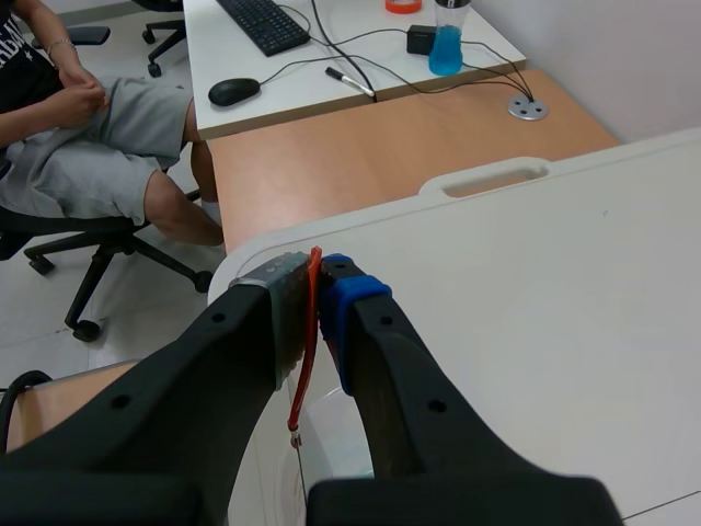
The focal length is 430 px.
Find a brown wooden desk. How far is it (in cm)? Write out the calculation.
Pixel: (383, 155)
Opposite edges: (219, 196), (573, 99)
Apparent span = √((573 − 219)² + (196 − 99)²) = 367 px
Actual span ≈ 68.2 cm
Distance = focal length × actual span / apparent span = 430 × 68.2 / 367 = 79.9 cm
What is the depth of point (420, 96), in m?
0.845
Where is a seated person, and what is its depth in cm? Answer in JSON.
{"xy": [92, 143], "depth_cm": 100.1}
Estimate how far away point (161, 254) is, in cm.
127.6
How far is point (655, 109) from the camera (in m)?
0.657
